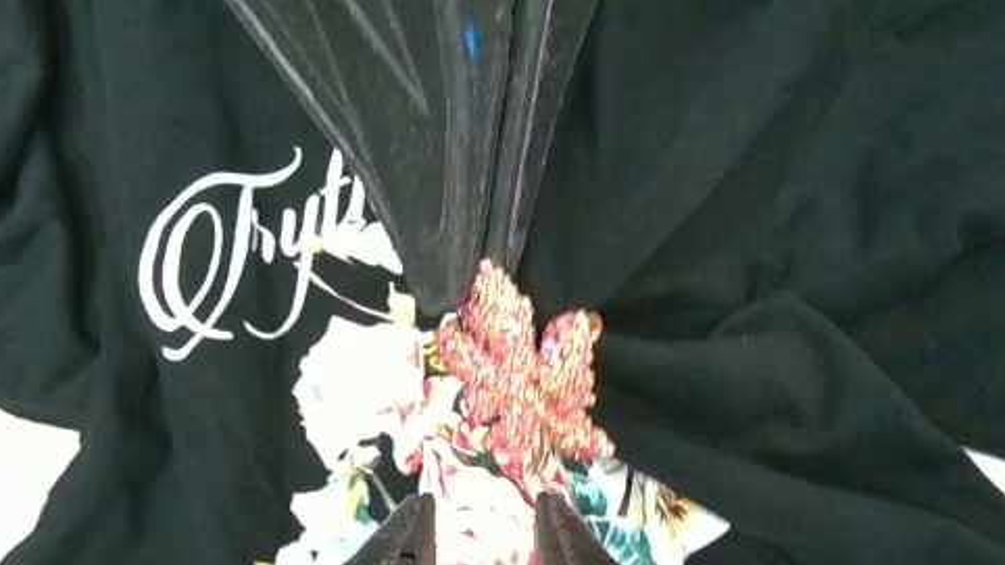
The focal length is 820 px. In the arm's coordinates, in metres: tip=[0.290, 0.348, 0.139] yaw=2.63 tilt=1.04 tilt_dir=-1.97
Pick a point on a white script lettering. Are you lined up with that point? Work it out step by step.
White script lettering: pixel (240, 263)
Spot straight below the gripper: (557, 522)
Error right in the picture ≈ -0.108 m
Error up in the picture ≈ 0.088 m
Picture right, in the arm's axes = (cos(yaw), sin(yaw)) = (cos(2.63), sin(2.63)) = (-0.872, 0.490)
Picture up, in the arm's axes = (-sin(yaw), cos(yaw)) = (-0.490, -0.872)
Move = error right * picture right + error up * picture up = -0.108 * (-0.872, 0.490) + 0.088 * (-0.490, -0.872) = (0.051, -0.130) m
New position = tip + move = (0.290, 0.348) + (0.051, -0.130) = (0.341, 0.218) m
Length of the move = sqrt(0.051^2 + (-0.130)^2) = 0.140 m
Lined up (within 0.02 m)? 0.140 >= 0.02, so no
